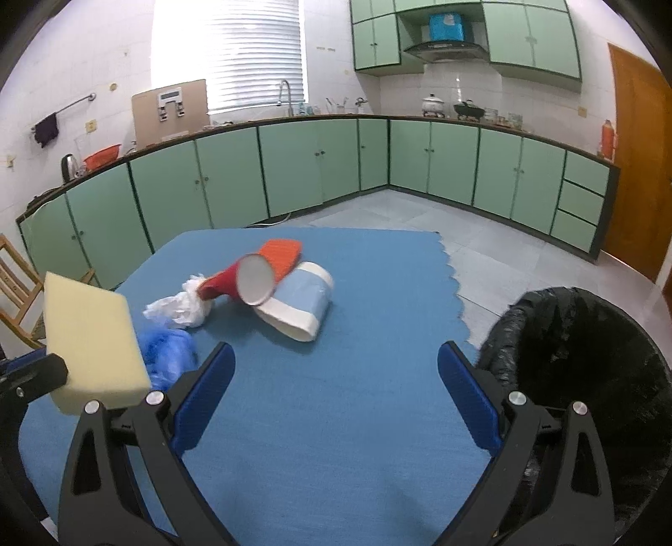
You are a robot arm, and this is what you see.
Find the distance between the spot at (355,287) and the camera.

It's roughly 322 millimetres from the lens.

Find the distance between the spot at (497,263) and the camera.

It's roughly 1256 millimetres from the lens.

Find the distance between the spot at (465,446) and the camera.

It's roughly 144 millimetres from the lens.

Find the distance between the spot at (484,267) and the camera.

It's roughly 1234 millimetres from the lens.

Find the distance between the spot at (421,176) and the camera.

It's roughly 2156 millimetres from the lens.

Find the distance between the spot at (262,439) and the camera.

It's roughly 163 millimetres from the lens.

